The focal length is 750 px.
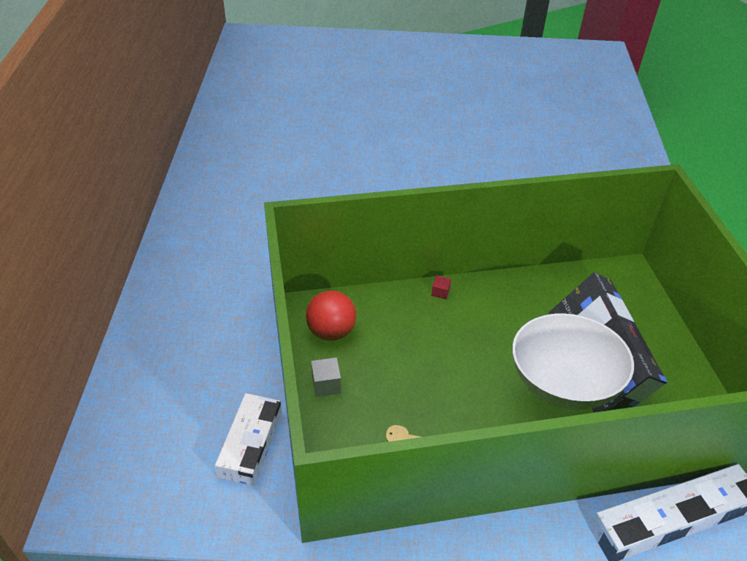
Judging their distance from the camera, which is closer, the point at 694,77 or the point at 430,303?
the point at 430,303

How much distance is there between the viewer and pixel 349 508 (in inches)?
31.83

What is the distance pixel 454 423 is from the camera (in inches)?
37.88

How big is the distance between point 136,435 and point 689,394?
0.73m

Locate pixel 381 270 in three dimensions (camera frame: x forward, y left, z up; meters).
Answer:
(1.116, -0.011, 0.015)

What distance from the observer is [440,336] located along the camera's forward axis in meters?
1.06

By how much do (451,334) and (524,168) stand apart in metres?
0.43

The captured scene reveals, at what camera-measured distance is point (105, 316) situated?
41.29 inches

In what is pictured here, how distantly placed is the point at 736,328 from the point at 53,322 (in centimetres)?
85.6

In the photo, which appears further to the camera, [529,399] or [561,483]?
[529,399]

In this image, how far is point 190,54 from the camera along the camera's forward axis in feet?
4.66

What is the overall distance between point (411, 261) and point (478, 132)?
42.1 centimetres

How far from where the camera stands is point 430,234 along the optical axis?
1.08m

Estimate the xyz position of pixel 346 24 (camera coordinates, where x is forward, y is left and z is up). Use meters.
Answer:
(3.223, 0.118, 1.104)

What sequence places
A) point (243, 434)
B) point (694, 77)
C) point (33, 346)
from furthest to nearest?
point (694, 77), point (243, 434), point (33, 346)

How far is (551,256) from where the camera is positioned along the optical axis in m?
1.16

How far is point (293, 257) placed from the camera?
106.5 cm
